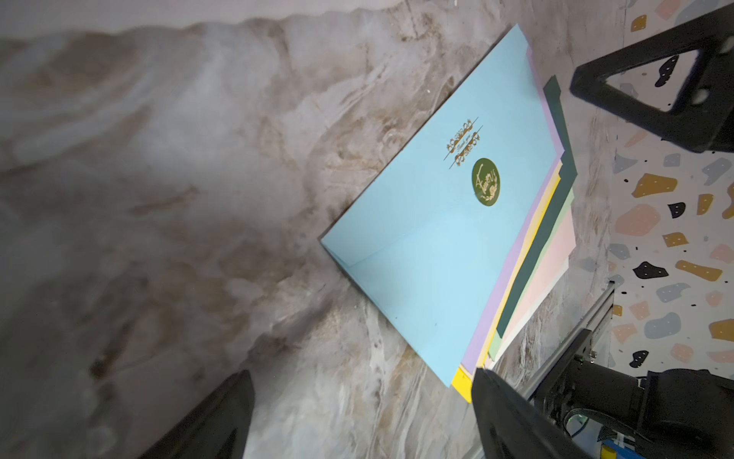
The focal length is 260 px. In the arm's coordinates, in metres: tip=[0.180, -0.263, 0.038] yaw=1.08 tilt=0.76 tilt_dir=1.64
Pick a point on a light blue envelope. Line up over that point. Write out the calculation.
Light blue envelope: at (419, 241)
Spot straight below the gripper: (325, 354)
Error right in the image: about 0.061 m
Error up in the image: about 0.044 m
Image right, in the arm's axes = (cos(yaw), sin(yaw)) = (cos(1.08), sin(1.08)) = (0.471, 0.882)
Image up, in the arm's axes = (-sin(yaw), cos(yaw)) = (-0.882, 0.471)
Move = error right * image right + error up * image up = 0.061 * (0.471, 0.882) + 0.044 * (-0.882, 0.471) = (-0.010, 0.075) m
Goal = tip + move = (0.180, -0.263) + (-0.010, 0.075) = (0.170, -0.188) m
Distance to move = sqrt((-0.010)^2 + 0.075^2) = 0.076 m
Lined up already (within 0.02 m)? 0.076 >= 0.02, so no
